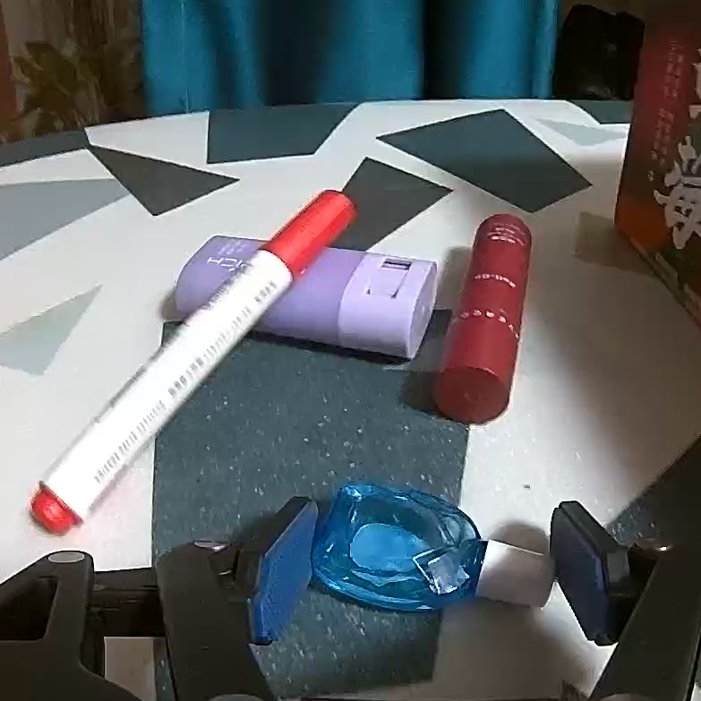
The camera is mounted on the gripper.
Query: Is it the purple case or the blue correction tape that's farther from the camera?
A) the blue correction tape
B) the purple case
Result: B)
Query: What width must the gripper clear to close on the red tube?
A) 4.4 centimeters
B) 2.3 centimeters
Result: B)
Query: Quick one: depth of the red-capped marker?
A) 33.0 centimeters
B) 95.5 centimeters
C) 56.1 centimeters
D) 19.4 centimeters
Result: D)
